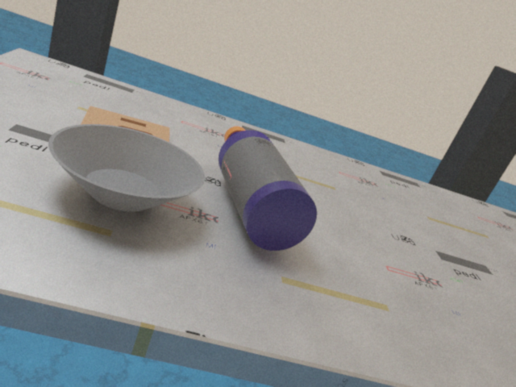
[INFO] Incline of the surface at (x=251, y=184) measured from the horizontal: 61 deg
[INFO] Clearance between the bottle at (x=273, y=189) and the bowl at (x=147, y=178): 1.3 inches
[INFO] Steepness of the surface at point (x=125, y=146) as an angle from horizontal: 45 deg
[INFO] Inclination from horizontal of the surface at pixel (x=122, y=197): 47 deg
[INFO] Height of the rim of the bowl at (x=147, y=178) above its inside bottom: 1.2 inches
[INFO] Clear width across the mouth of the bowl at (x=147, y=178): 5.2 inches
